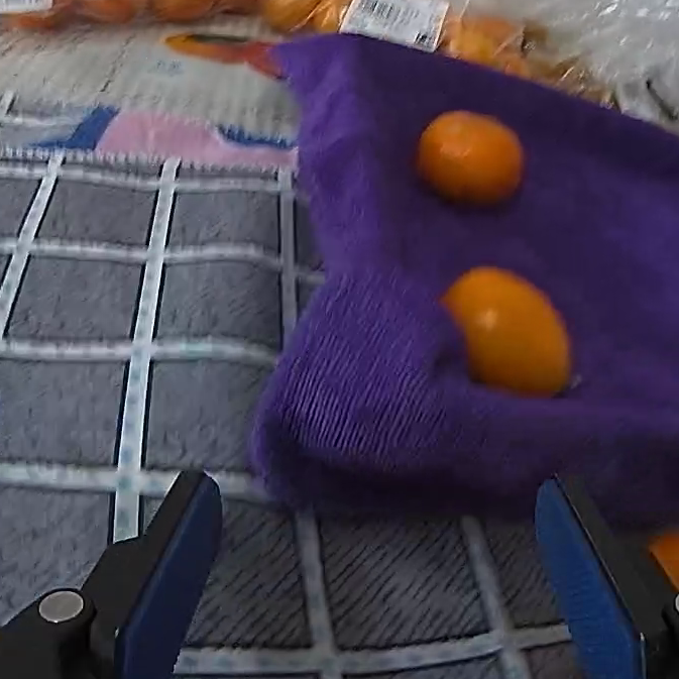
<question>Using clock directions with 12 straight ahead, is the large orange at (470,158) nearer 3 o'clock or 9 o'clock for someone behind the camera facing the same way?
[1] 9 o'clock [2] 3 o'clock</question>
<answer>[2]</answer>
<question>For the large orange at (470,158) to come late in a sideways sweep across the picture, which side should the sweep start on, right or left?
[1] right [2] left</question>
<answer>[2]</answer>
